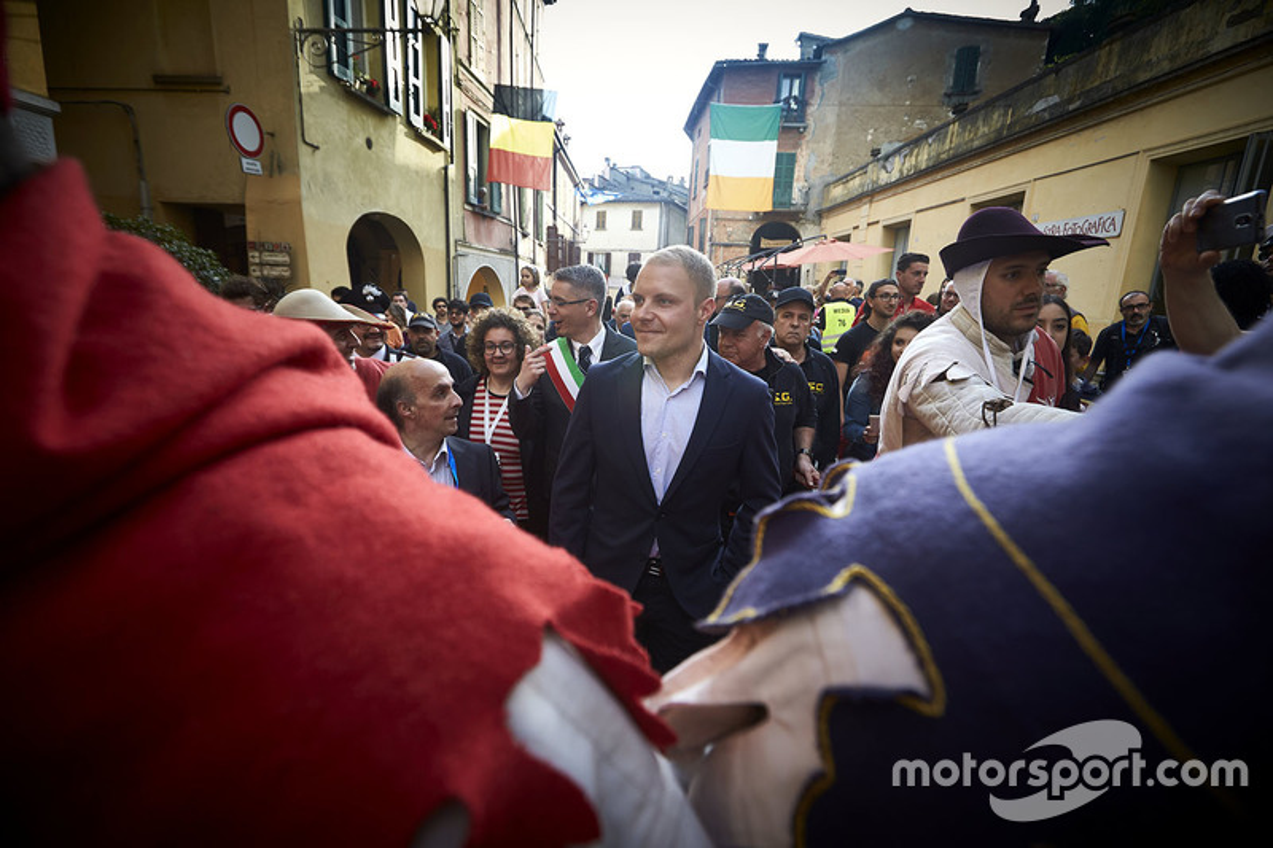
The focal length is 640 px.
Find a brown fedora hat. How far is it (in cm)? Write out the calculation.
Pixel: (1006, 239)
Edges: (942, 248), (1108, 242)
Span in pixels = √((1108 − 942)² + (248 − 242)²) = 166 px
True span ≈ 36.0 cm
Distance = focal length × true span ÷ span in pixels = 640 × 36.0 ÷ 166 = 138.8 cm
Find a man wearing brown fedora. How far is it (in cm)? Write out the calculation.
Pixel: (982, 338)
Edges: (938, 436), (1033, 226)
Span in pixels = √((1033 − 938)² + (436 − 226)²) = 230 px
True span ≈ 49.4 cm
Distance = focal length × true span ÷ span in pixels = 640 × 49.4 ÷ 230 = 137.5 cm
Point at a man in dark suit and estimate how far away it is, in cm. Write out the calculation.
Pixel: (667, 462)
Edges: (657, 669), (680, 245)
Span in pixels = √((680 − 657)² + (669 − 245)²) = 425 px
True span ≈ 104.7 cm
Distance = focal length × true span ÷ span in pixels = 640 × 104.7 ÷ 425 = 157.7 cm
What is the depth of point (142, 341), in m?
0.499
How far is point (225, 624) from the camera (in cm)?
48.3
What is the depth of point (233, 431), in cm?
50.7
